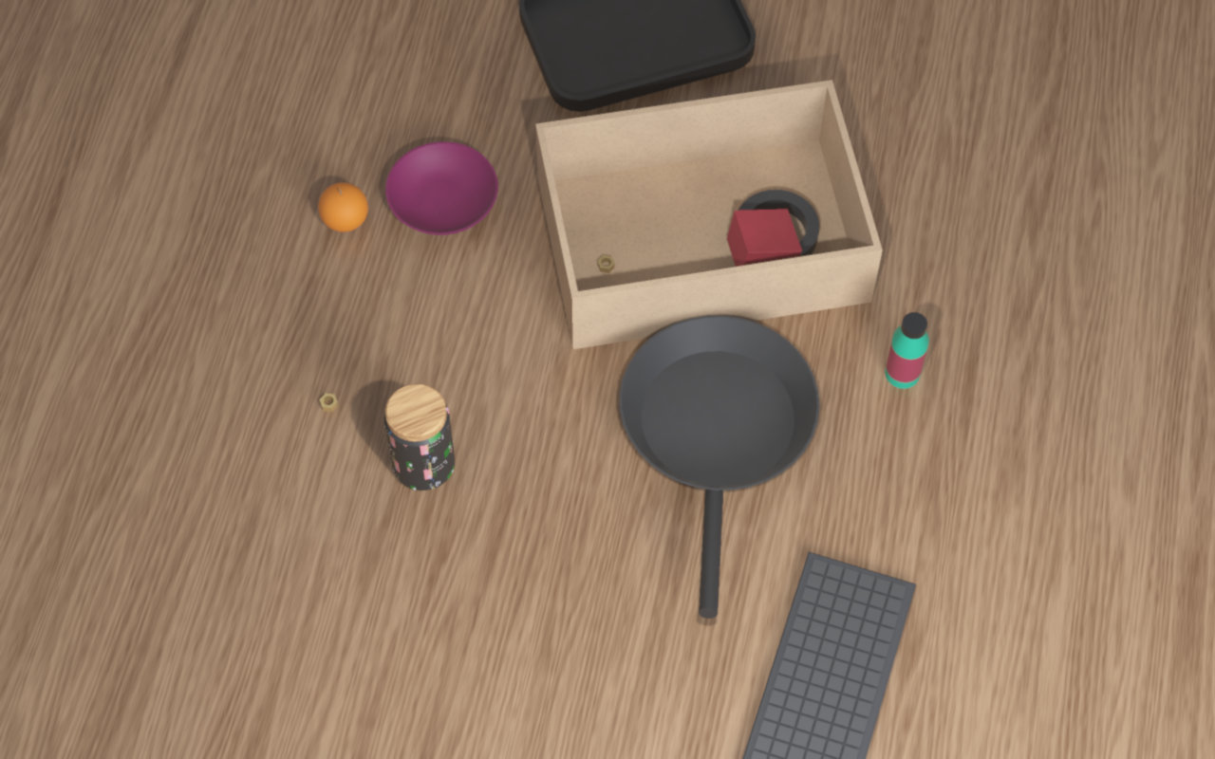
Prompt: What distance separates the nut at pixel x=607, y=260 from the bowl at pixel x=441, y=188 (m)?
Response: 0.24 m

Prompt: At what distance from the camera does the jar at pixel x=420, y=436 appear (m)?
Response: 2.47 m

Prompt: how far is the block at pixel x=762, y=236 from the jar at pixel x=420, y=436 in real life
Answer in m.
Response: 0.51 m

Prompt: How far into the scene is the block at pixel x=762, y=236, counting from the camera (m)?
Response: 2.66 m

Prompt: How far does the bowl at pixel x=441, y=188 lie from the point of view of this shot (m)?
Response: 2.80 m

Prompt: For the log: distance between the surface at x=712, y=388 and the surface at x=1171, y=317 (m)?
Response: 0.59 m

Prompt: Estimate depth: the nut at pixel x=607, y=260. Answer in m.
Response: 2.74 m

